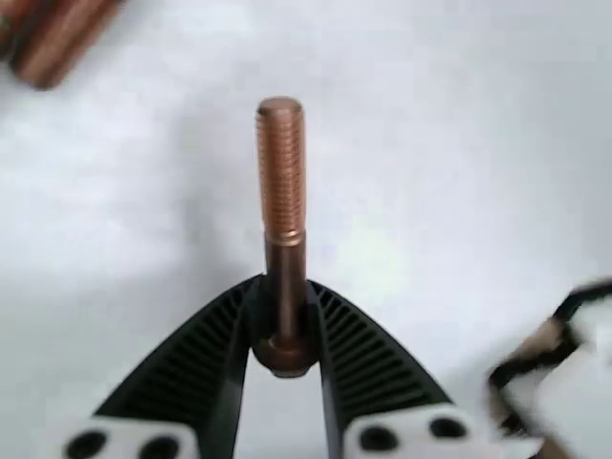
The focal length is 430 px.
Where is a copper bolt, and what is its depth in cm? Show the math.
Position in the image: (75, 23)
Endpoints: (44, 19), (85, 51)
Apparent size = √((85 − 44)² + (51 − 19)²) = 52 px
True size ≈ 1.1 cm
Depth = focal length × true size ÷ apparent size = 430 × 1.1 ÷ 52 = 9.1 cm
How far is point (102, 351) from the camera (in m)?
0.149
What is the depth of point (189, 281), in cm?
14.4
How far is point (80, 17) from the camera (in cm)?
8.7
